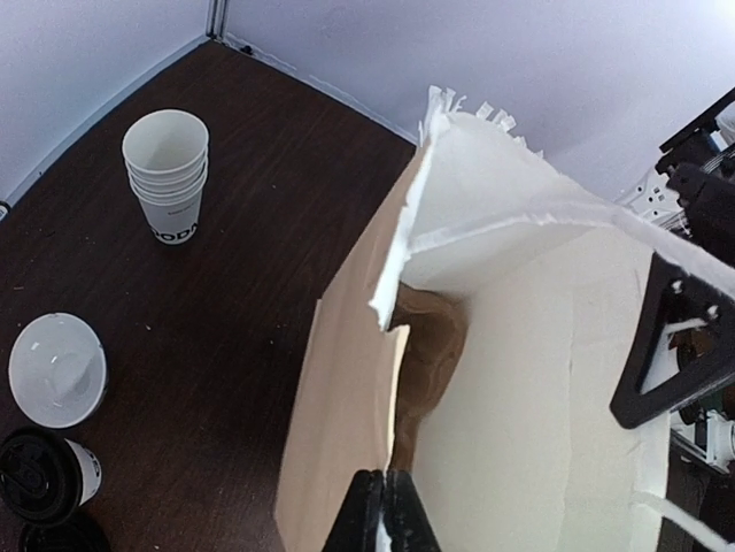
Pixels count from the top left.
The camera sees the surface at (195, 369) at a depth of 15.9 inches.
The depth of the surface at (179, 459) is 14.0 inches.
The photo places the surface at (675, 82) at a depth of 17.3 inches.
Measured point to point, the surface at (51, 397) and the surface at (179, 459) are 6.4 inches apart.
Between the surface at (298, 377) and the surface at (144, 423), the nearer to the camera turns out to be the surface at (144, 423).
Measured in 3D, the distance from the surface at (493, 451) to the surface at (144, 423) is 14.2 inches.
